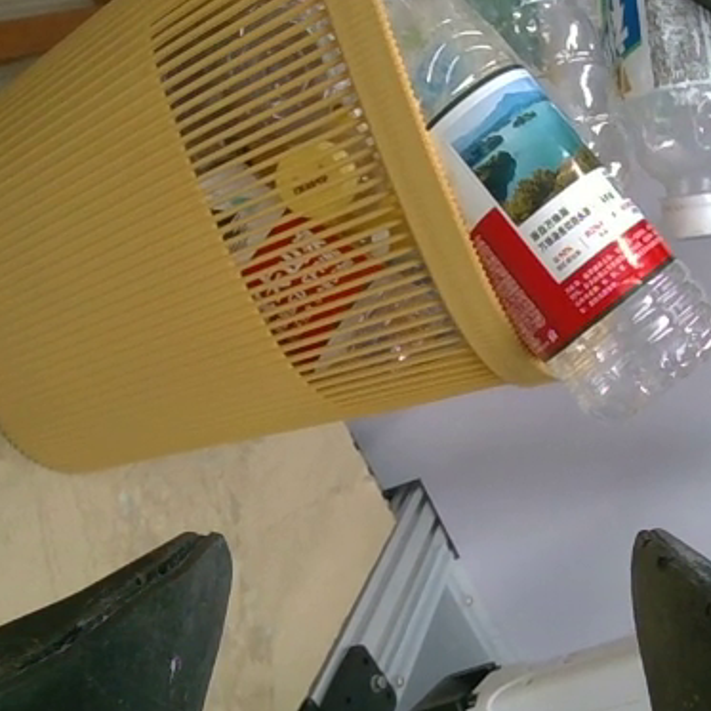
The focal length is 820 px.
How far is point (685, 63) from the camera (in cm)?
33.7
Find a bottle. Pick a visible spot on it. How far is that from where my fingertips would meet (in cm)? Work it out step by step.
Where the fingertips would meet: at (428, 544), depth ≈ 14.8 cm
Bottle: at (607, 305), depth ≈ 28.5 cm
Forward = object depth - fingertip depth = 28.5 - 14.8 = 13.7 cm
Right of the fingertips ≈ 5.5 cm
Down from the fingertips ≈ -6.0 cm
Total distance = √(forward² + right² + down²) = √(13.7² + 5.5² + (-6.0)²) = 15.9 cm
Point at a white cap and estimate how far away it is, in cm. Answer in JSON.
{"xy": [696, 216], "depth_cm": 36.0}
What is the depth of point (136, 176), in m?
0.34
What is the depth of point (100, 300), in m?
0.38
